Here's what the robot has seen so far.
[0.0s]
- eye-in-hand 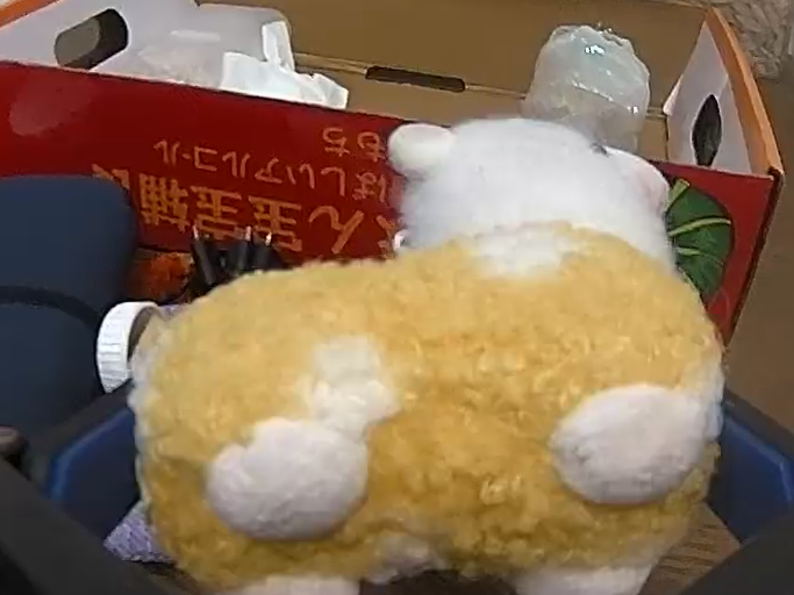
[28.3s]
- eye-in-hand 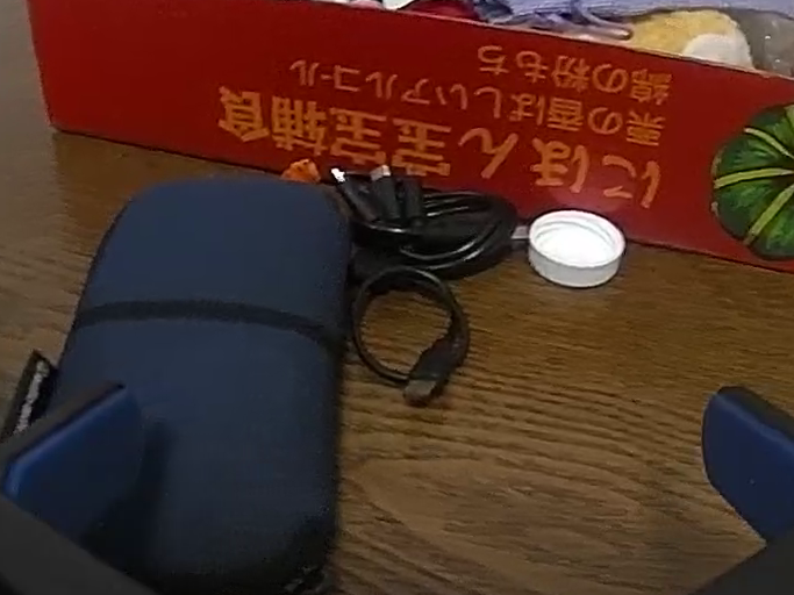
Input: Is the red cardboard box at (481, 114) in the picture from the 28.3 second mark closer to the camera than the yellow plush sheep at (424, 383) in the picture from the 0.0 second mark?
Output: no
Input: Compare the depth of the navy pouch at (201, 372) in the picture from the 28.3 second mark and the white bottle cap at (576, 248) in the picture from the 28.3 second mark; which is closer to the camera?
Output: navy pouch
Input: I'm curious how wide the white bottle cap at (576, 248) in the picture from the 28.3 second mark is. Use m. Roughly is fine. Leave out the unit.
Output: 0.03
